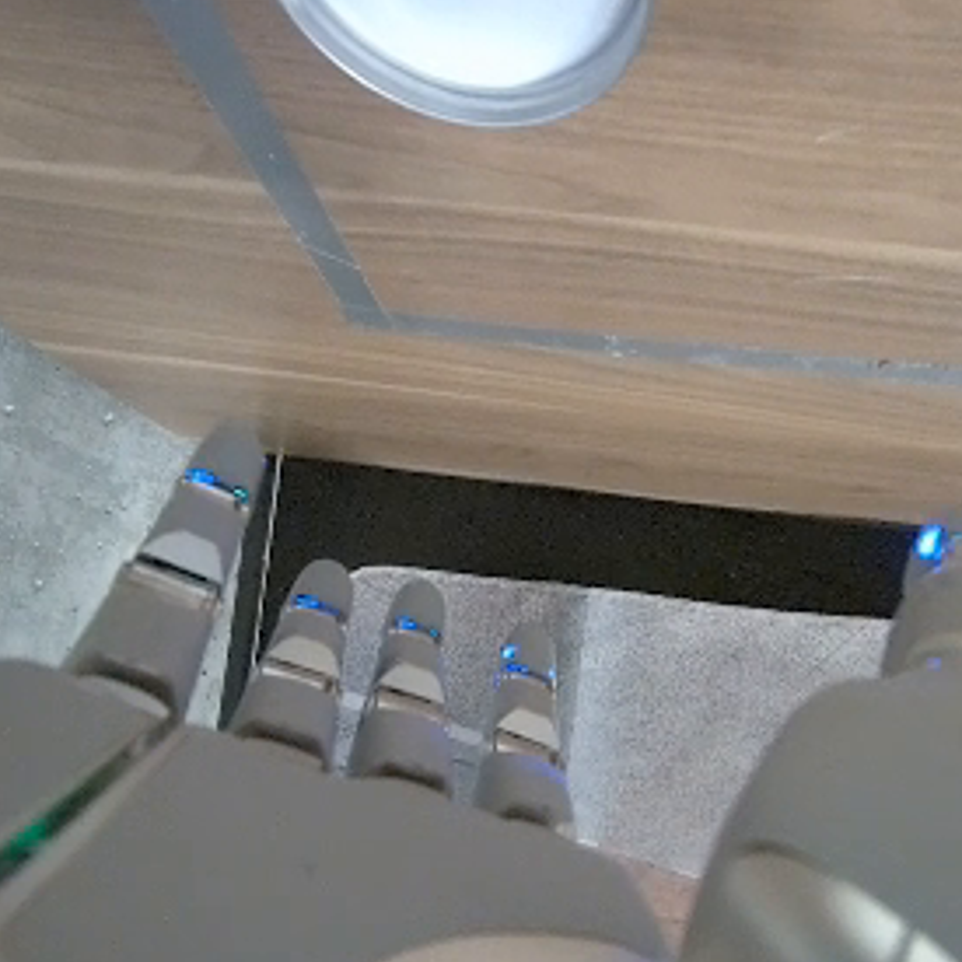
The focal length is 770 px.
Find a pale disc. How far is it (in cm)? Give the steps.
Position in the image: (460, 8)
Edge pixels: (306, 36), (641, 36)
Apparent size = 641 - 306 = 335 px
Physical size ≈ 7.9 cm
Depth = focal length × physical size / apparent size = 770 × 7.9 / 335 = 18.2 cm
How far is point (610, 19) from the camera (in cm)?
17.5
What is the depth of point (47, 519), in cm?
47.2
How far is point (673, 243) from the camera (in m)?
0.27
